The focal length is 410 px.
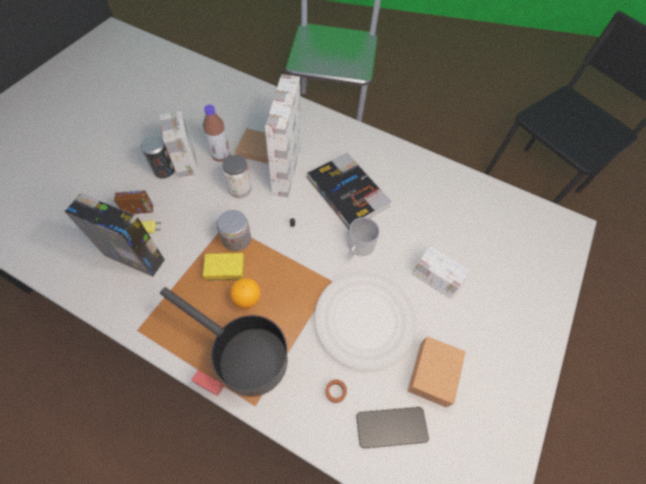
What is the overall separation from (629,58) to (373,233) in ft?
5.215

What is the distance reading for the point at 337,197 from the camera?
3.971 ft

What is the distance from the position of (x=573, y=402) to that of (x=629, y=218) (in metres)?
1.151

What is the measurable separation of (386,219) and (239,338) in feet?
1.772

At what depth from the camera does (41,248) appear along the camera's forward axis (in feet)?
3.658

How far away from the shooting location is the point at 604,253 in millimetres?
2140

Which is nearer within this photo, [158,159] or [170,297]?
[170,297]

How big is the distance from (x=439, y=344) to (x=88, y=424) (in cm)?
147.2

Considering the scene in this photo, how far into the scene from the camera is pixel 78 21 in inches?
60.10

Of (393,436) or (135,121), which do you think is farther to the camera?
(135,121)

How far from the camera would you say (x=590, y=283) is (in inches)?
80.64

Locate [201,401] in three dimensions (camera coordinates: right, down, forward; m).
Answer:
(-0.506, 0.666, 1.693)

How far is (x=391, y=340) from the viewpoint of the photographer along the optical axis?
3.360ft

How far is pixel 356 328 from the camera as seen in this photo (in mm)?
1038

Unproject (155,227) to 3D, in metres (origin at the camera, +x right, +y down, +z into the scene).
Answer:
(-0.476, -0.042, 1.159)

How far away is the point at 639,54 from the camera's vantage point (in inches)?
69.55

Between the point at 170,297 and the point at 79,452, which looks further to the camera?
the point at 79,452
